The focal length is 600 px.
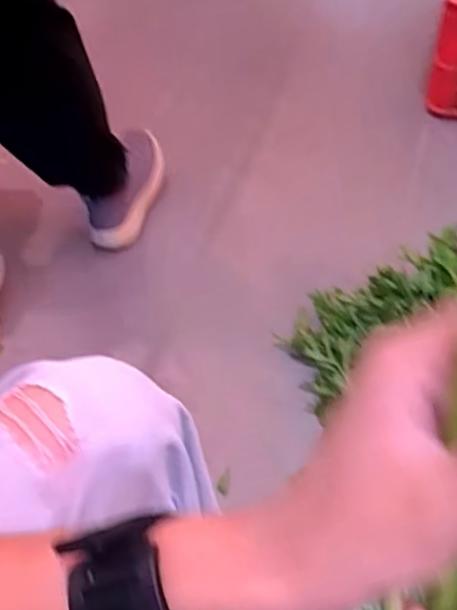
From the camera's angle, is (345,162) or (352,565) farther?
(345,162)

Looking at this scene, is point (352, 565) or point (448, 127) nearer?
point (352, 565)

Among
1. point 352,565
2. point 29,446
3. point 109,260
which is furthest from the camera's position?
point 109,260

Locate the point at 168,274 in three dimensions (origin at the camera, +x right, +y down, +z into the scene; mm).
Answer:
(-112, -55, 1184)

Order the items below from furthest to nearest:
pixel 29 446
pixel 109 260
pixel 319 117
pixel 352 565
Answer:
pixel 319 117
pixel 109 260
pixel 29 446
pixel 352 565

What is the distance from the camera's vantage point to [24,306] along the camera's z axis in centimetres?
117.4

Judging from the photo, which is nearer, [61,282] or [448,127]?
[61,282]

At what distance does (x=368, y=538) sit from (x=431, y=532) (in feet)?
0.058

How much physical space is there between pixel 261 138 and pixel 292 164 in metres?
0.094

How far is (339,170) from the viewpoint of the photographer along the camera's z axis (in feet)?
4.490

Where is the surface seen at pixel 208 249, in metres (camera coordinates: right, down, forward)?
(-0.037, -0.103, 1.190)

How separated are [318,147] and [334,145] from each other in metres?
0.036

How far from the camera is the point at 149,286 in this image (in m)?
1.192

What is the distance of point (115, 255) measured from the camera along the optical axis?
1.170 m

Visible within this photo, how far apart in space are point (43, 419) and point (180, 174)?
107.3 centimetres

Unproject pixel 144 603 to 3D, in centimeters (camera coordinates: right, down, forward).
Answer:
(-2.8, 9.9, 19.2)

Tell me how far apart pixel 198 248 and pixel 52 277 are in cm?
27.7

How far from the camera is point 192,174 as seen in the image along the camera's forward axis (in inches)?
53.68

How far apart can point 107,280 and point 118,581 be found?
101.8 cm

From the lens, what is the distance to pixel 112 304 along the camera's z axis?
1195 mm

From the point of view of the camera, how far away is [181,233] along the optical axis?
3.883ft

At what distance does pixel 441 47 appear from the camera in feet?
4.290

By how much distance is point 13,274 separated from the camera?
1150 mm
